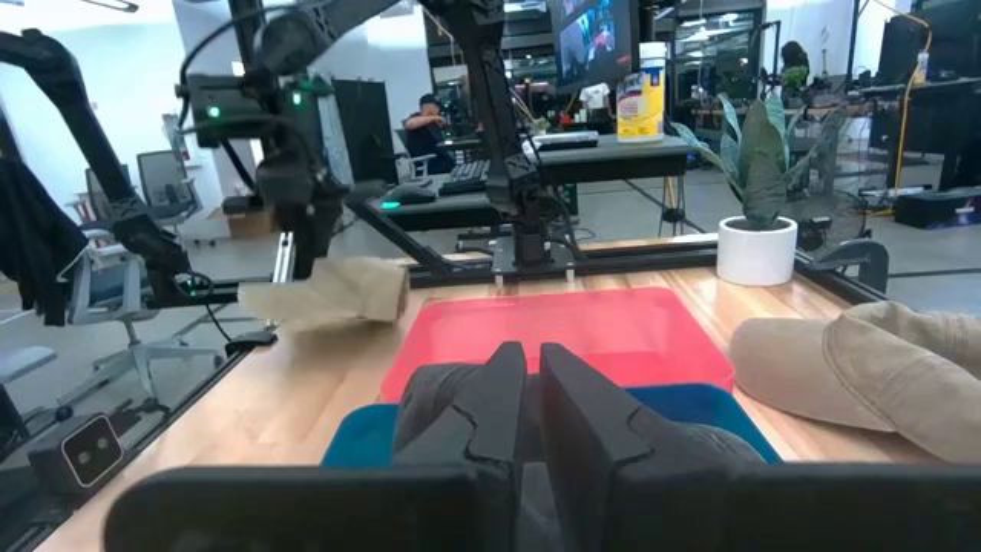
The tan hat seen at [877, 368] is located 0.373 m from the end effector's fingertips.
